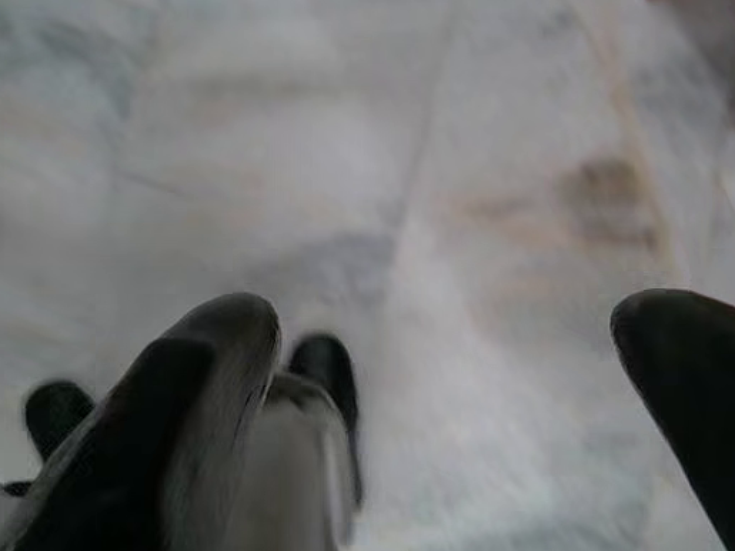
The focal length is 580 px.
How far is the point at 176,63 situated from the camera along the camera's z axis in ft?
2.06

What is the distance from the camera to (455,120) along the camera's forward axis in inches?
24.54

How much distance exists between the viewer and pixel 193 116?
62.8 cm

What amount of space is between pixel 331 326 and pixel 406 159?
198 millimetres

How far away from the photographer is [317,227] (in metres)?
0.62

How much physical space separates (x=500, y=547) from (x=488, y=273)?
294 mm

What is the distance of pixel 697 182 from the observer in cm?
62.2

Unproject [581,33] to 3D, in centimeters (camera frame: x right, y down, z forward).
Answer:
(23.5, -26.5, 62.2)

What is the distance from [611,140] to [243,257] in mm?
421

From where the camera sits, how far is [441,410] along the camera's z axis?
0.62 metres

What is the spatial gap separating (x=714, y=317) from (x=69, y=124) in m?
0.69

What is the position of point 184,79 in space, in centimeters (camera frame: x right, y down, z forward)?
(-20.1, -21.6, 62.9)

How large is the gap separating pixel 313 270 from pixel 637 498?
1.402ft

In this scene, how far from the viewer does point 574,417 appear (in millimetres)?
619

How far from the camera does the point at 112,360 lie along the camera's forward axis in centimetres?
62.5

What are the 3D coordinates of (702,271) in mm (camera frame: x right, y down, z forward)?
(366, -4, 622)

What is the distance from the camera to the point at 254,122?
0.63 metres

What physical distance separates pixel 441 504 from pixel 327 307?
0.24 meters
